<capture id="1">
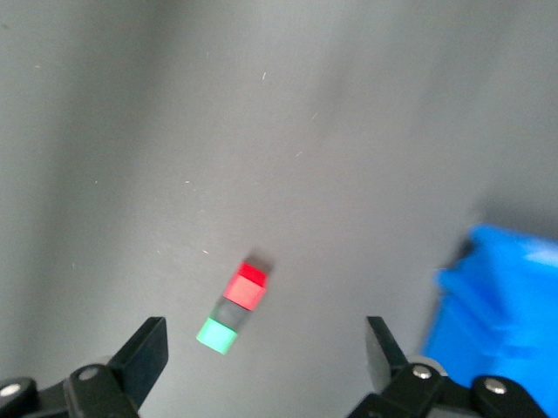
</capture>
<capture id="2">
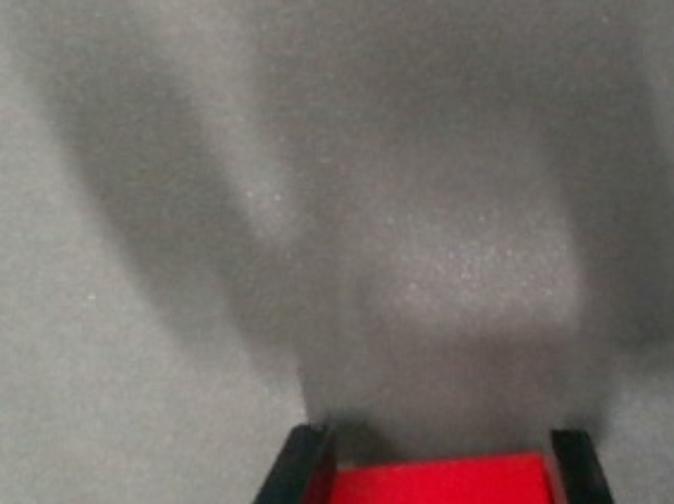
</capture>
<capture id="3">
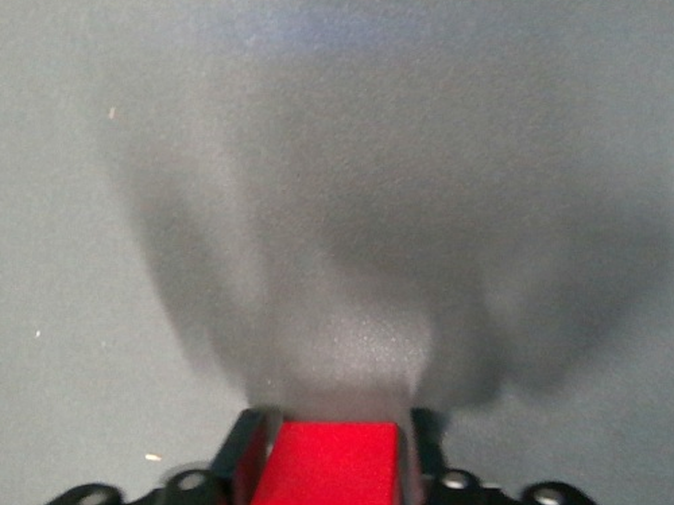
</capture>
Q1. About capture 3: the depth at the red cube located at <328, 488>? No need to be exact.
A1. Its depth is about 122 millimeters.

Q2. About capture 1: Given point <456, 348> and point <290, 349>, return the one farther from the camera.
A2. Point <290, 349>, it's more distant.

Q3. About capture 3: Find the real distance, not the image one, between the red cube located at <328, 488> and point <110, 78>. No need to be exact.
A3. Straight line: 114 millimeters.

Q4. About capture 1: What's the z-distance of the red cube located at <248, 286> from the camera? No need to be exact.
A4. I'd say 391 millimeters.

